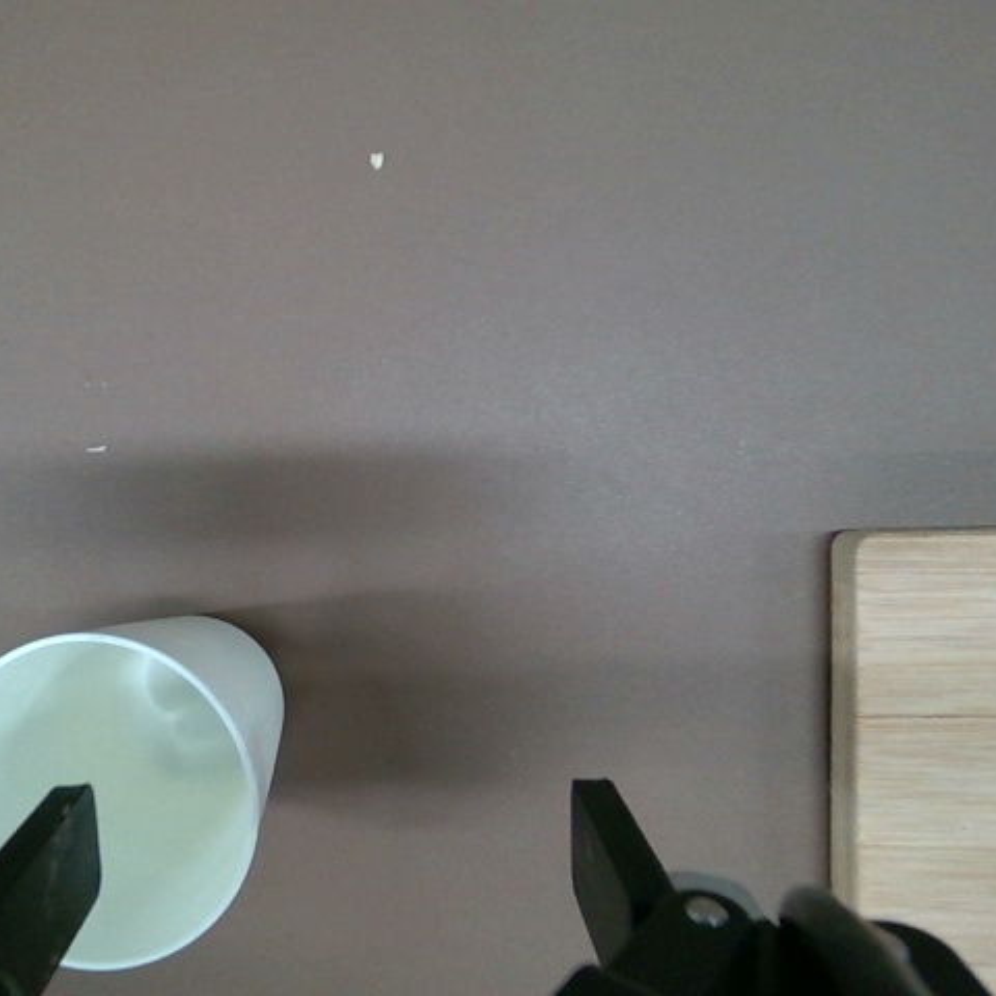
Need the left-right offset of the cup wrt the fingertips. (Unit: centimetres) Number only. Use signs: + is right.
-6.0
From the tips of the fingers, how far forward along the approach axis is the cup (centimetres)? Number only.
9.3
